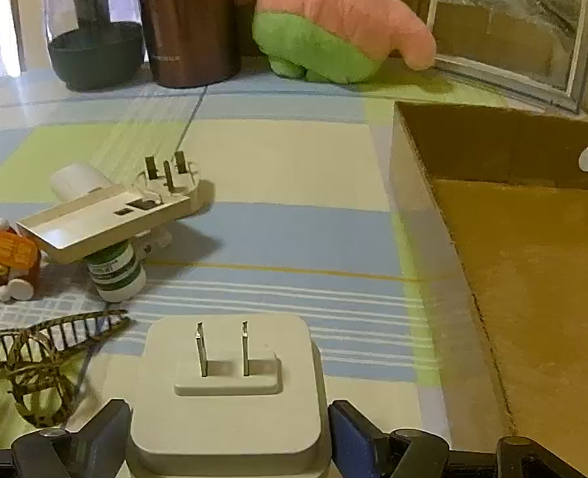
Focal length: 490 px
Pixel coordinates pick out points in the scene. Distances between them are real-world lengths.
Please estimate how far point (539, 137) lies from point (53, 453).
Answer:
~392 mm.
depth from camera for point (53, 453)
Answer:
~78 mm.
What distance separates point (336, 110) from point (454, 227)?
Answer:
~213 mm.
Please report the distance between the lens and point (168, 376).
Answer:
~129 mm.
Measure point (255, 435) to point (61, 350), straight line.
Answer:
~177 mm.
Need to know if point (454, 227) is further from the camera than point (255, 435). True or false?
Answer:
True.
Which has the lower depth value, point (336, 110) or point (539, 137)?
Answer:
Point (539, 137).
